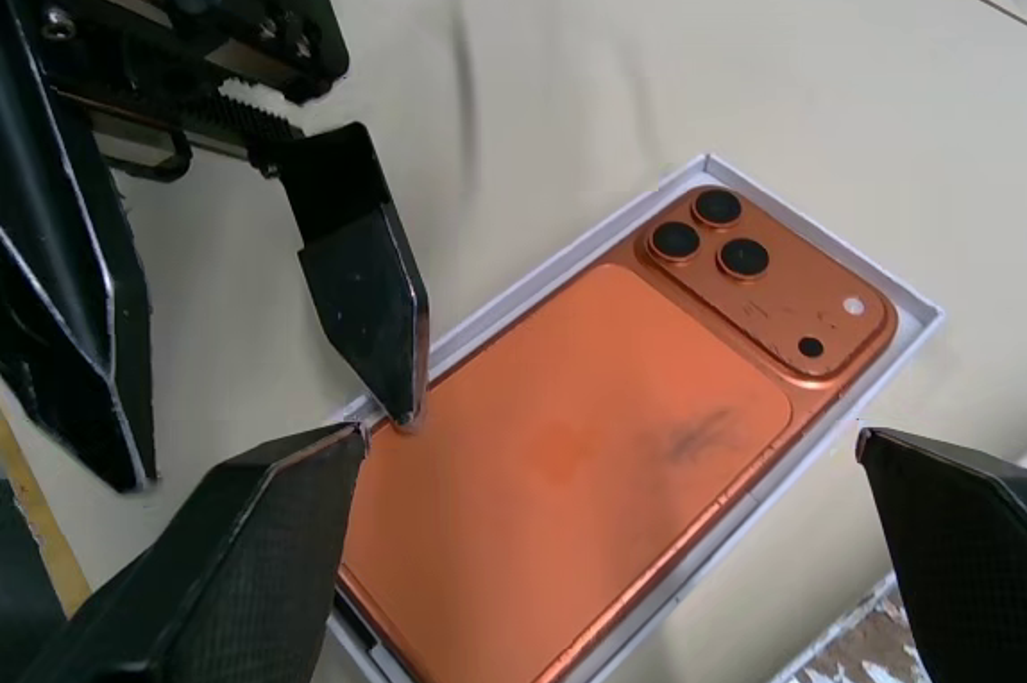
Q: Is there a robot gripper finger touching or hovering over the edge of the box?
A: Yes, there is.
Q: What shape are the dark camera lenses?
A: The dark lenses are round.
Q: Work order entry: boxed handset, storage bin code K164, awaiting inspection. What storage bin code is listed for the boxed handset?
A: The storage bin code listed is K164.
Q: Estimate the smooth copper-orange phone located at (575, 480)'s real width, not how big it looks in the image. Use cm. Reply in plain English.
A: Looks like 7.4 cm.
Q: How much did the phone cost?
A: Can't tell from the photo.
